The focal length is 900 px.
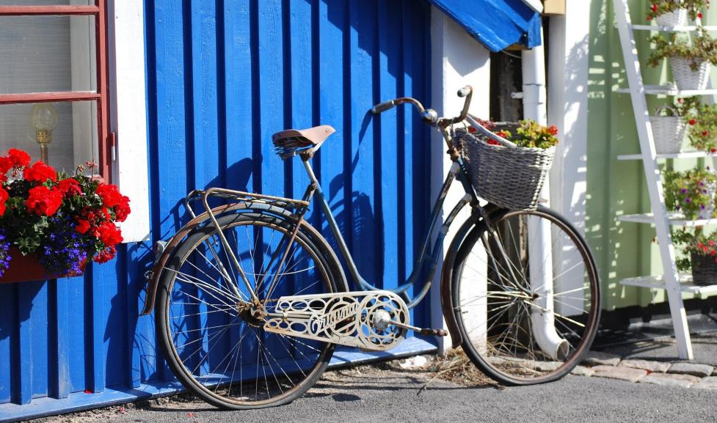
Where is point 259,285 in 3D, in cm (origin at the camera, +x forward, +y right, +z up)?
(432, -48, -36)

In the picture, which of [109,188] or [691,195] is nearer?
[109,188]

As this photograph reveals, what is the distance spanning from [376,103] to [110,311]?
180 cm

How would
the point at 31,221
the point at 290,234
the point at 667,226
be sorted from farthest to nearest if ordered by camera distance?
the point at 667,226 → the point at 290,234 → the point at 31,221

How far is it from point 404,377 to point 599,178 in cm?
193

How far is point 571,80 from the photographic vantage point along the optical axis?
18.3ft

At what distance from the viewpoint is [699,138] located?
5.62 m

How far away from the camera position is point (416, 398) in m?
4.52

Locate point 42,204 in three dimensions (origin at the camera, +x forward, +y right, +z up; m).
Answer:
(3.64, -1.28, 0.03)

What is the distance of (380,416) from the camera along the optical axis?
4219 mm

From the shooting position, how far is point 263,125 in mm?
4535

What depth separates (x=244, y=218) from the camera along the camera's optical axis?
167 inches

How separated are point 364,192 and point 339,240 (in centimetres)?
50

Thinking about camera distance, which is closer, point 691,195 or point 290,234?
point 290,234

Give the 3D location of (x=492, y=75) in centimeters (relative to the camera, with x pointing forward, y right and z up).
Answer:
(569, 85, 87)

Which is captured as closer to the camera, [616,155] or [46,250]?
[46,250]

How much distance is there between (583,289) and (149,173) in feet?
9.69

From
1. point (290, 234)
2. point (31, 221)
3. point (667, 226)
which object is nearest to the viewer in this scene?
point (31, 221)

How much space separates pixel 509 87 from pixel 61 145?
2818mm

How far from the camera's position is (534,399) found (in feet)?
14.9

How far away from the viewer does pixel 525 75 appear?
535 centimetres

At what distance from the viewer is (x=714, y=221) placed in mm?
5453

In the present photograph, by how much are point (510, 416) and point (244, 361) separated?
1.37m
